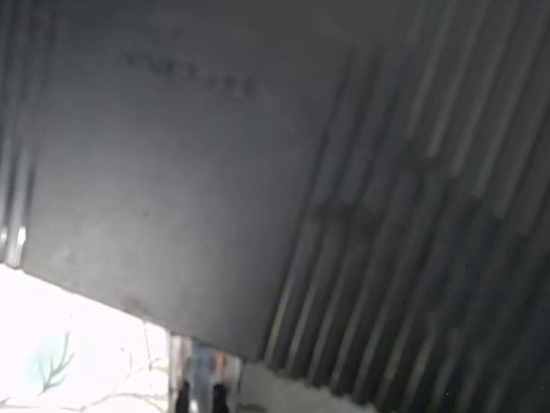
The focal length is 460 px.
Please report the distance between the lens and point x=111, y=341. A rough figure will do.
Point x=111, y=341 sits about 9 cm away.
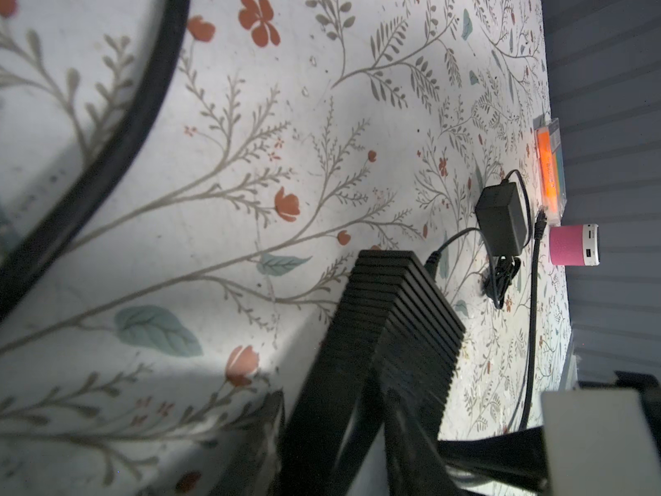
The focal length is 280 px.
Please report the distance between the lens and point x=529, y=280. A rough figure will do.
Point x=529, y=280 sits about 35 cm away.
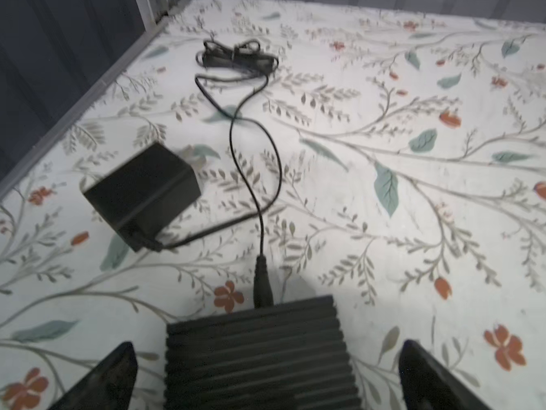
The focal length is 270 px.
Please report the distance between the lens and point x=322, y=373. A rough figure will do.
Point x=322, y=373 sits about 10 cm away.
